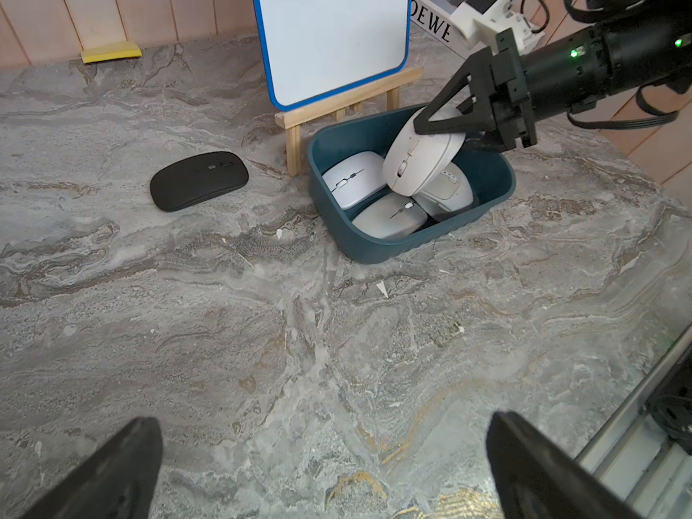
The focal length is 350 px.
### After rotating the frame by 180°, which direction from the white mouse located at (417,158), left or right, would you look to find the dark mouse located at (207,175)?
right

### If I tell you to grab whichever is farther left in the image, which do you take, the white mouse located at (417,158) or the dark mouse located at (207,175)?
the dark mouse

